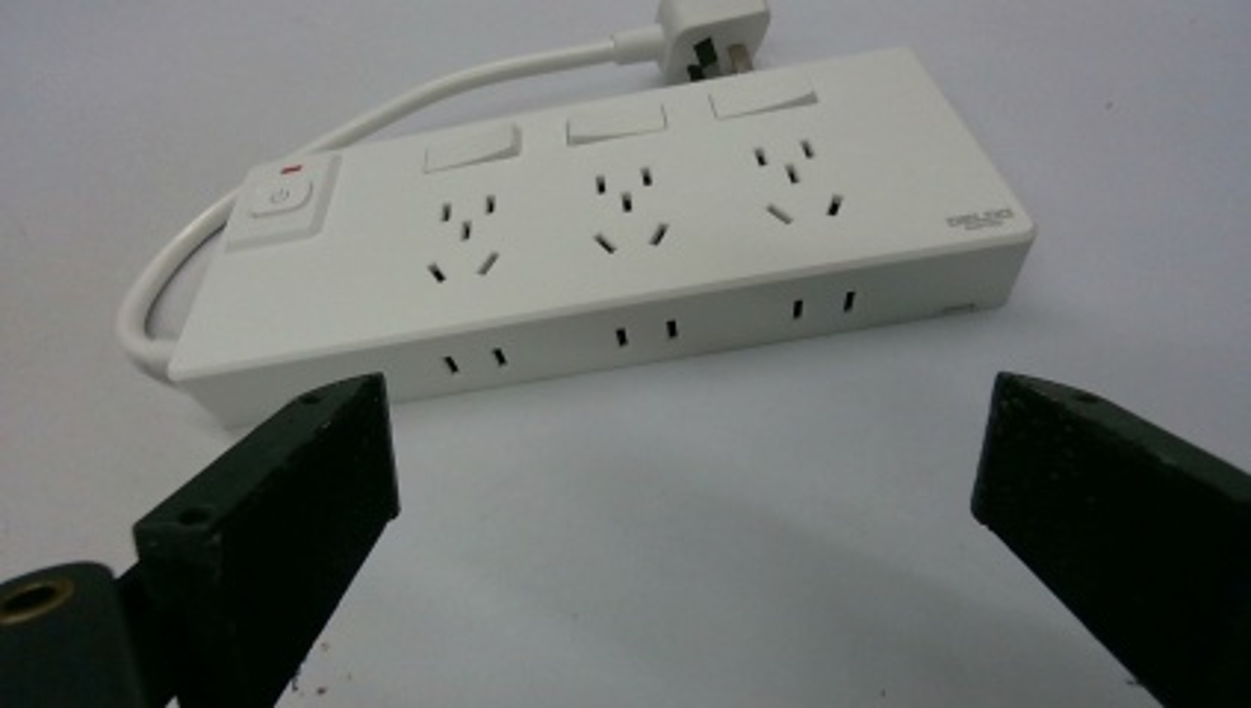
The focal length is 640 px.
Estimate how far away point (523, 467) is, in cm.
15.5
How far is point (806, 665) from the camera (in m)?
0.121
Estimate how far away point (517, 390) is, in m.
0.169
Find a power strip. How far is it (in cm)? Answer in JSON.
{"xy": [780, 205], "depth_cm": 16.1}
